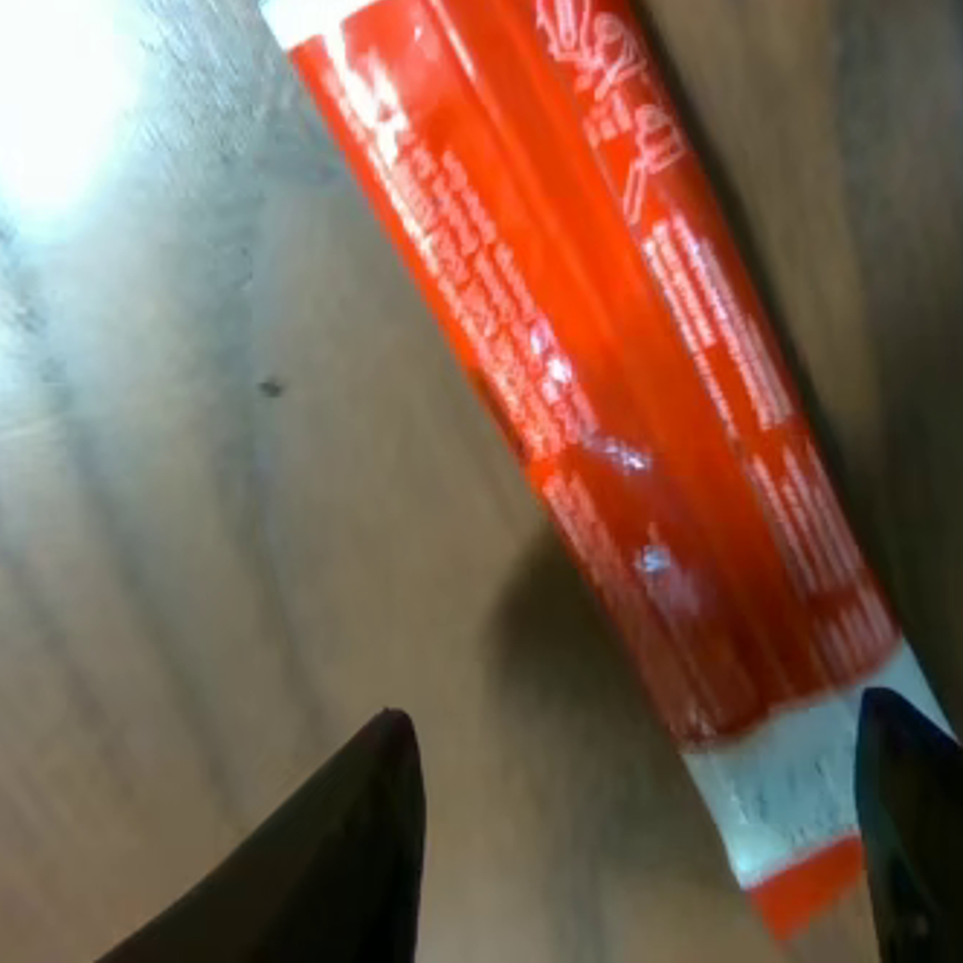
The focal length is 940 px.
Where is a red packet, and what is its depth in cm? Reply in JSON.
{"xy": [471, 62], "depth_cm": 8.4}
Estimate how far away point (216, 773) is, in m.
0.117
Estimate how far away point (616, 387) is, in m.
0.096
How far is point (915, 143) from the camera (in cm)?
9.7
